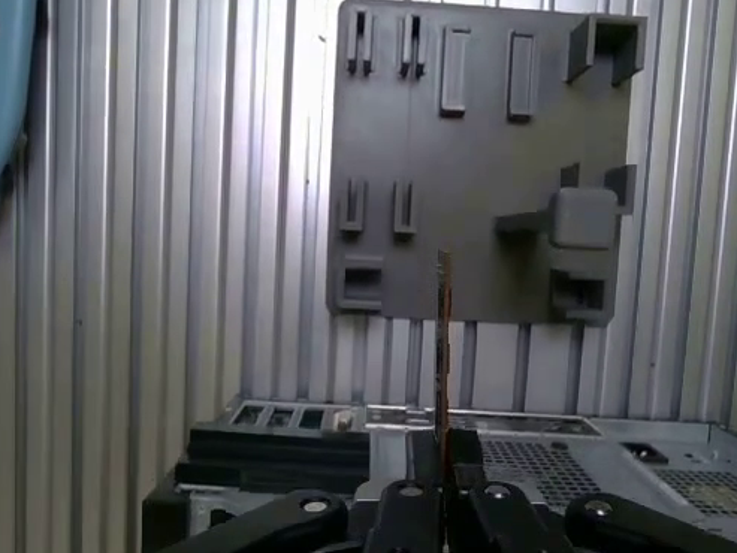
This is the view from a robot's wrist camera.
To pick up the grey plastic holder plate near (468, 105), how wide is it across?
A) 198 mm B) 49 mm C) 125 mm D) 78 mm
A
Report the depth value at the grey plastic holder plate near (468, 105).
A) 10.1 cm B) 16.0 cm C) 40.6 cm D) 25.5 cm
C
